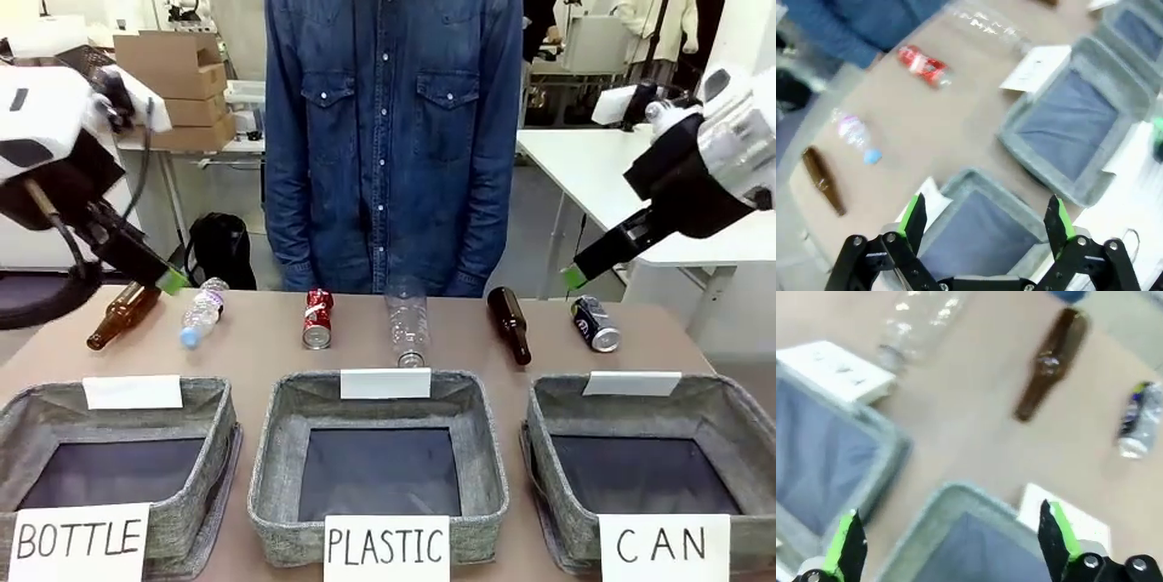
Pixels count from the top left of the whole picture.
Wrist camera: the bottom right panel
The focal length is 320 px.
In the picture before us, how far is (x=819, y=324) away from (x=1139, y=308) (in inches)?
63.31

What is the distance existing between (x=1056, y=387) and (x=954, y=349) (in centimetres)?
16.2

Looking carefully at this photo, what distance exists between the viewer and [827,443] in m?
0.433

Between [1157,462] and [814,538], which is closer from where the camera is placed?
[814,538]

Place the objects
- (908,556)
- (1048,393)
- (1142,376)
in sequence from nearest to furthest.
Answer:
(908,556) → (1048,393) → (1142,376)

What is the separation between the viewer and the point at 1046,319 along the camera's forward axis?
0.494 m

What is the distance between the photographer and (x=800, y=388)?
0.442 metres

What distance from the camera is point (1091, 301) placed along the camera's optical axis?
146.1 cm

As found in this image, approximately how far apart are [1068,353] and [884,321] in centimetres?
28.3

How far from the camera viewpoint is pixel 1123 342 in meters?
1.439

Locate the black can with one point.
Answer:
[1141, 418]

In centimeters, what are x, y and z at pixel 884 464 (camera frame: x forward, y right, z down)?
(33.8, -9.2, 3.1)

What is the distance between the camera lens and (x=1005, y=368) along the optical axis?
47.2 centimetres

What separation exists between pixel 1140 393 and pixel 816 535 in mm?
521

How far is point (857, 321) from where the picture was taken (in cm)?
47.2

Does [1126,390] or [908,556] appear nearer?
[908,556]

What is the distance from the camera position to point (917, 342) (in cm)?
46.9

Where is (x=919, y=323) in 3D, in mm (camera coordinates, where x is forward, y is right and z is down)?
(475, -75, -174)
